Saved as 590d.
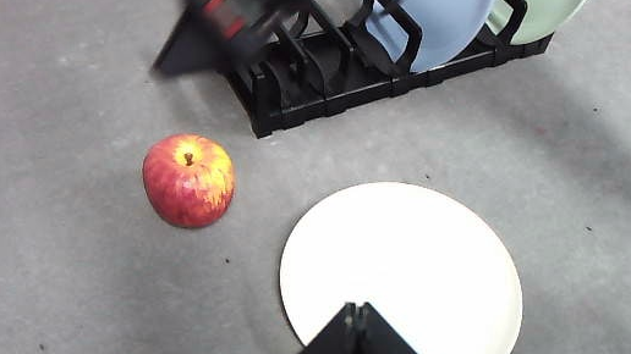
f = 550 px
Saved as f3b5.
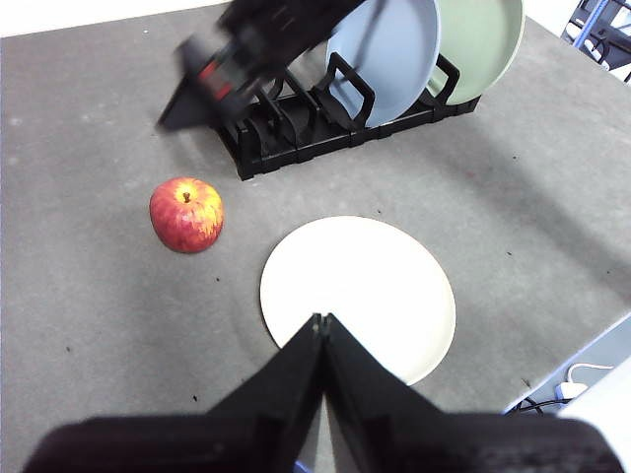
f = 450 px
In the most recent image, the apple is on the left.
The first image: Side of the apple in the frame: left.
